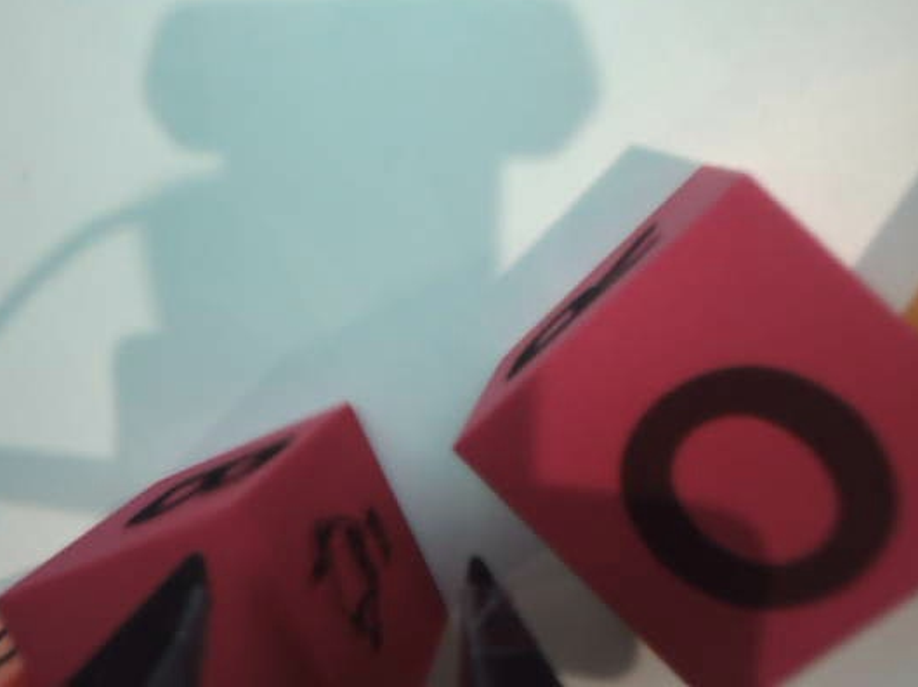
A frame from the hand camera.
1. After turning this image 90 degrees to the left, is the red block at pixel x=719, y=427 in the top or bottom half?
Top.
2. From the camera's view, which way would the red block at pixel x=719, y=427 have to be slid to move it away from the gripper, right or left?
Right.
